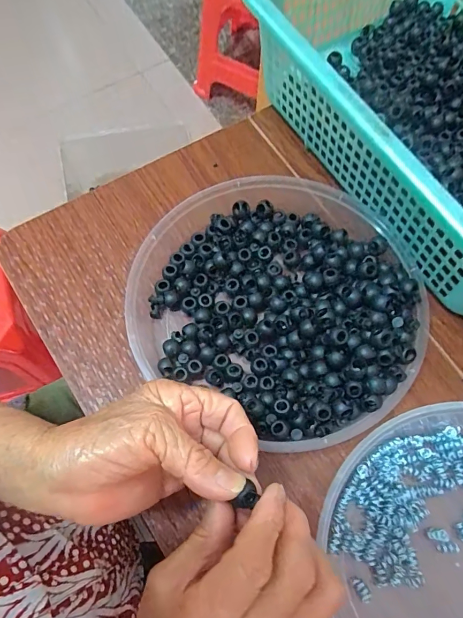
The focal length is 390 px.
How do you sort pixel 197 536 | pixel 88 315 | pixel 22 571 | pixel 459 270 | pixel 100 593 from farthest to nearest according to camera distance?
pixel 88 315
pixel 459 270
pixel 100 593
pixel 22 571
pixel 197 536

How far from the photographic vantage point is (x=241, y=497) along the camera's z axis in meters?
0.186

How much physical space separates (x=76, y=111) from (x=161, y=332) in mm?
1222

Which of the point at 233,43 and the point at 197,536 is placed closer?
the point at 197,536

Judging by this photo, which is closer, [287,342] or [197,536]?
[197,536]

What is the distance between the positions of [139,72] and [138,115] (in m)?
0.100

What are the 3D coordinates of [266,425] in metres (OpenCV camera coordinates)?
(0.026, 0.090, 0.282)

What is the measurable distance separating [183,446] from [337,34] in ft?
1.621

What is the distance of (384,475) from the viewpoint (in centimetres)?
28.0

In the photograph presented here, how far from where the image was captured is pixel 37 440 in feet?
0.640

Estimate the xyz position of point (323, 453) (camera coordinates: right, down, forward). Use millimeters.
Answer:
(74, 120, 301)

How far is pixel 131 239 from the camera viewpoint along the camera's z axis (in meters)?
0.393

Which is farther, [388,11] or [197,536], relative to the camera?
[388,11]

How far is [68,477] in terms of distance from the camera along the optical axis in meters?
0.183

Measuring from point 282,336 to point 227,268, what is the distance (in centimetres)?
7.8

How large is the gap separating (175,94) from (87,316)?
1117 mm

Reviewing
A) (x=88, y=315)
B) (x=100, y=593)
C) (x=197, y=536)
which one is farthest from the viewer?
(x=88, y=315)

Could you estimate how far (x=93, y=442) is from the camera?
18.5 cm

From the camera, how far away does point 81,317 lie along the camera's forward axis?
0.351 m

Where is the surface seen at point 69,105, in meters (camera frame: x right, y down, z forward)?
(-0.495, -0.579, 1.372)

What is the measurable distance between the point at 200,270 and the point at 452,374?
236mm

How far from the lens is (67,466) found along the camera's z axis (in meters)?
0.182

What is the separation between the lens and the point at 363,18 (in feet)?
1.696
